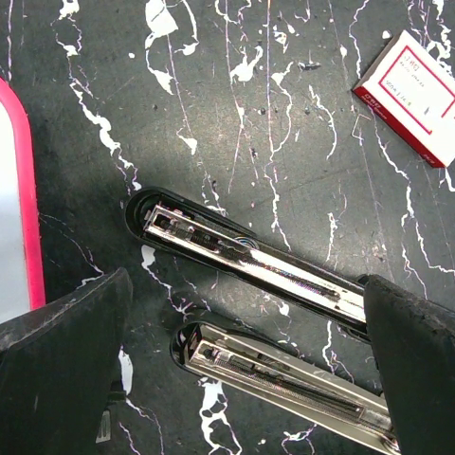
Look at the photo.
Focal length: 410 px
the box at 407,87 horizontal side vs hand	Right
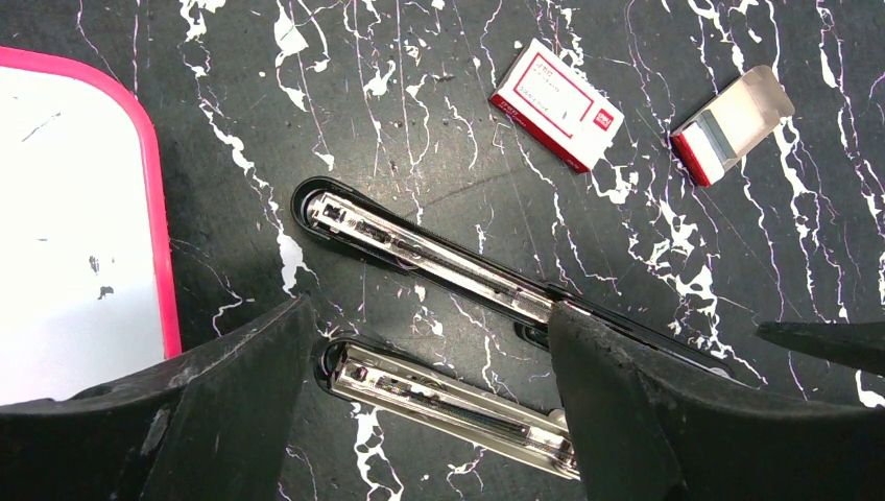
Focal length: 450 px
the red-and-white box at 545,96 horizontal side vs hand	Right
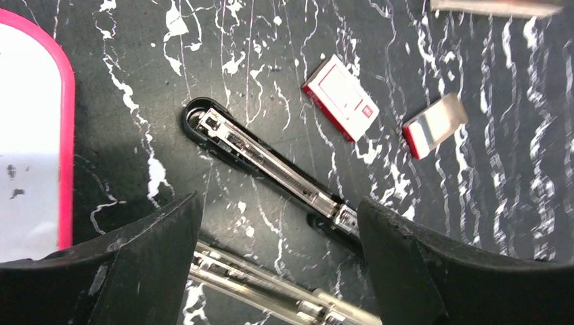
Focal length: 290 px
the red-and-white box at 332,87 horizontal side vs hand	Right
